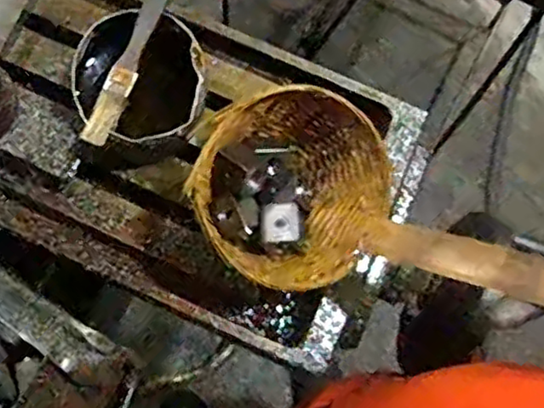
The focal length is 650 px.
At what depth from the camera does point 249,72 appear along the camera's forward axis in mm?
557

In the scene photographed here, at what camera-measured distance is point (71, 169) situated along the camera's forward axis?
1.589ft

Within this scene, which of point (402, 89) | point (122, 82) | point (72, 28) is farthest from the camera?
point (402, 89)

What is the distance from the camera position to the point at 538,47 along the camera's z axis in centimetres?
165.6

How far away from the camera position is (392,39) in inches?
60.92

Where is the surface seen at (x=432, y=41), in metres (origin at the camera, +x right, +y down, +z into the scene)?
(0.355, -0.377, 1.598)

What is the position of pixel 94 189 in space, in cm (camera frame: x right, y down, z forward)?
(-14.5, -1.2, 51.3)

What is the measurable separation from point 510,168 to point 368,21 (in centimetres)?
46.8

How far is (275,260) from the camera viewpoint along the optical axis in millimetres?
489

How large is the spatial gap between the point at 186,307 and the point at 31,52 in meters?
0.25

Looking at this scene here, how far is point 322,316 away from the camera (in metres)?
0.52

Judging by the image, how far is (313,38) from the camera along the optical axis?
4.151ft

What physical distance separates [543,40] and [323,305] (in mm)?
1351

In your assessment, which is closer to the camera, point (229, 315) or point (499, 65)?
point (229, 315)

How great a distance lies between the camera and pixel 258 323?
51.7 centimetres

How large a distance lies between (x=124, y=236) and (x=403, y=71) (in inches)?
45.62

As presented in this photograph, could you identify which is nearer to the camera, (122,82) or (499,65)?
(122,82)

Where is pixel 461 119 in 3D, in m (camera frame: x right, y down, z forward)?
(0.416, -0.194, 1.593)

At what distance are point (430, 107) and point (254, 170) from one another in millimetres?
1148

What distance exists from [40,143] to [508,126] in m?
1.35

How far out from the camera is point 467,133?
1.60 m

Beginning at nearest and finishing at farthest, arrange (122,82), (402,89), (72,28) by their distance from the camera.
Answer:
1. (122,82)
2. (72,28)
3. (402,89)

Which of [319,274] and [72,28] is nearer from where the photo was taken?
[319,274]
